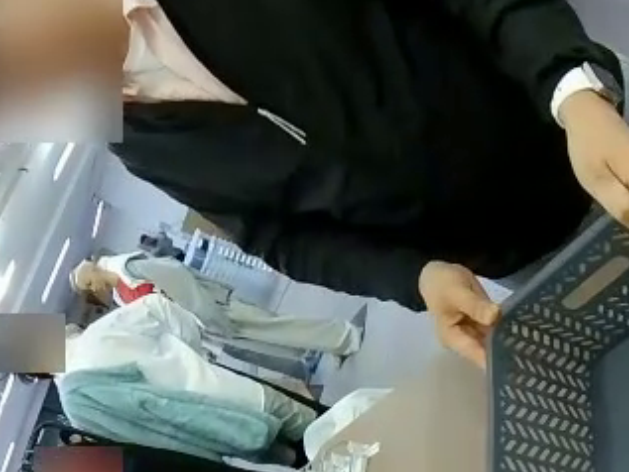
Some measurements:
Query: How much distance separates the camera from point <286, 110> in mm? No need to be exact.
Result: ~782 mm
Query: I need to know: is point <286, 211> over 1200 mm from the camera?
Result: No
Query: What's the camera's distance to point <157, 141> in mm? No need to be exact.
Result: ~802 mm
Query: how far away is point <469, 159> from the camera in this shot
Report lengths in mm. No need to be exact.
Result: ~820 mm
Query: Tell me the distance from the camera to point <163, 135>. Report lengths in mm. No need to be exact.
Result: ~797 mm
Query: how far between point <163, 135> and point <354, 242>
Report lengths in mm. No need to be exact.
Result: ~266 mm
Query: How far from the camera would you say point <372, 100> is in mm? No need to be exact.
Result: ~779 mm
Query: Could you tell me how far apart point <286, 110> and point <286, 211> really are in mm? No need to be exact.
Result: ~135 mm
